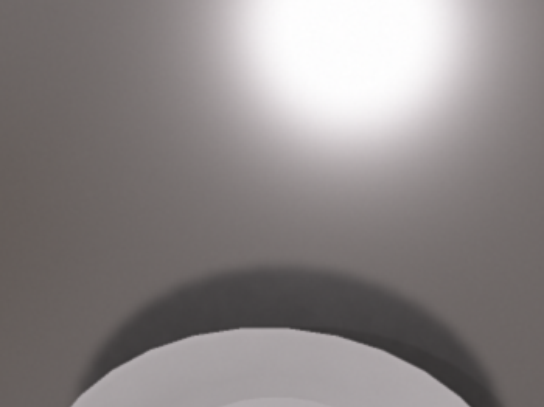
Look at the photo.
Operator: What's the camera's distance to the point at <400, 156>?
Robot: 263 mm
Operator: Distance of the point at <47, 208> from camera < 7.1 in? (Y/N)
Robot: N
